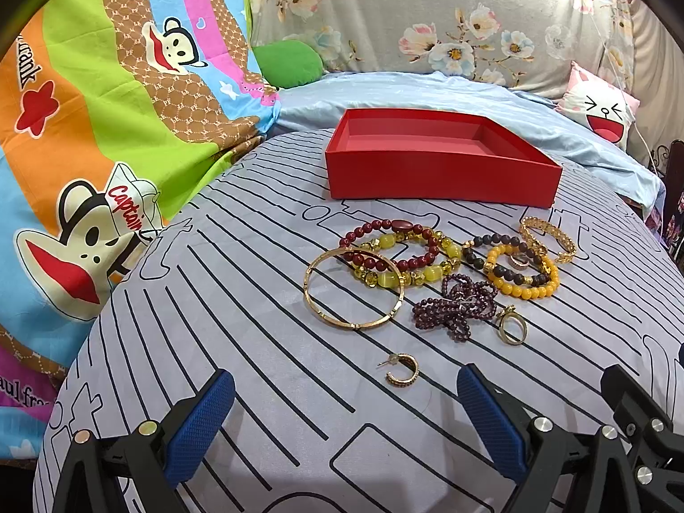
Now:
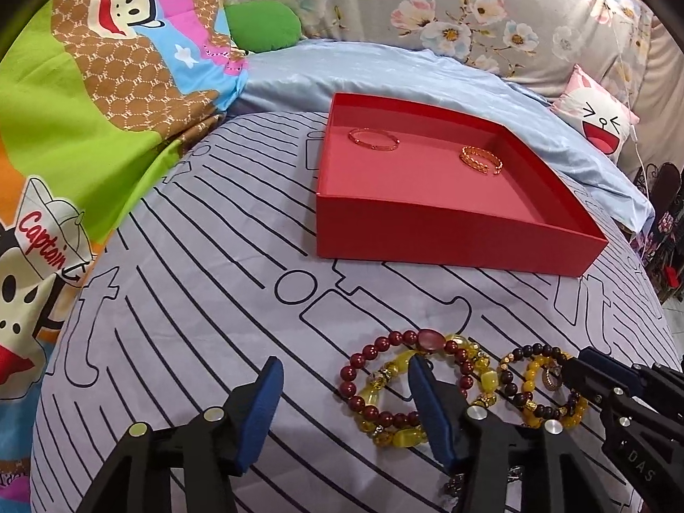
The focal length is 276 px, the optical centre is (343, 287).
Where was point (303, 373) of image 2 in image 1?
[317, 250]
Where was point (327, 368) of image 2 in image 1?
[333, 246]
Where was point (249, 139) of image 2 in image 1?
[286, 147]
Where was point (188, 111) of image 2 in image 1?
[237, 130]
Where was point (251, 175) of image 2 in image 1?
[288, 166]
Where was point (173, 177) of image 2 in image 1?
[230, 172]
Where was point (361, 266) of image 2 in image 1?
[360, 202]
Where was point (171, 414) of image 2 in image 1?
[223, 278]
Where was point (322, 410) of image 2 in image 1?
[329, 268]
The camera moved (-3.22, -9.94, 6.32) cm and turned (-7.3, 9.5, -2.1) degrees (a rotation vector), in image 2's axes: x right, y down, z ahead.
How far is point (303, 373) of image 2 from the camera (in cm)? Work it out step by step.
Same point in image 1: (317, 250)
Lens distortion: small
With the camera's turn undone = (317, 250) rotated by (7.3, -9.5, 2.1) degrees = (270, 210)
Shift in y = 210 - 373 = -163 px
Pixels from centre = 210 - 287 = -77 px
Depth = (focal length · move down - pixels from centre · move ahead) / shift = (276 · (-9.94) - (-77) · 6.32) / (-163) = (-2743.44 - (-486.64)) / (-163) = -2256.8 / (-163) = 13.8 cm
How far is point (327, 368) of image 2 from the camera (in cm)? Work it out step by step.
Same point in image 1: (333, 246)
Lens distortion: small
With the camera's turn undone = (333, 246) rotated by (7.3, -9.5, 2.1) degrees = (288, 207)
Shift in y = 207 - 368 = -161 px
Pixels from centre = 207 - 287 = -80 px
Depth = (focal length · move down - pixels from centre · move ahead) / shift = (276 · (-9.94) - (-80) · 6.32) / (-161) = (-2743.44 - (-505.6)) / (-161) = -2237.84 / (-161) = 13.9 cm
